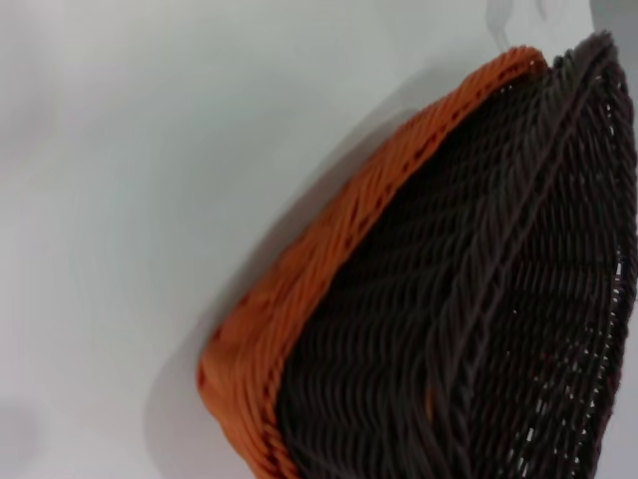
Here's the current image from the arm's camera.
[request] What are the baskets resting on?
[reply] The baskets are resting on a plain, smooth surface.
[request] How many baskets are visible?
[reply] There are two baskets visible.
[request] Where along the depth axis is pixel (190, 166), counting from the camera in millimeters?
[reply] About 295 millimetres.
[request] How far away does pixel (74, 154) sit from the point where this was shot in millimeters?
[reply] About 255 millimetres.
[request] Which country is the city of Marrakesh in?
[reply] Marrakesh is in Morocco.
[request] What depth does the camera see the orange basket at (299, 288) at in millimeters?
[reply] About 261 millimetres.
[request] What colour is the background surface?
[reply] White or pale grey
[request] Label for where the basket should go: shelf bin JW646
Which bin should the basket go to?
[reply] The basket should go to shelf bin JW646.
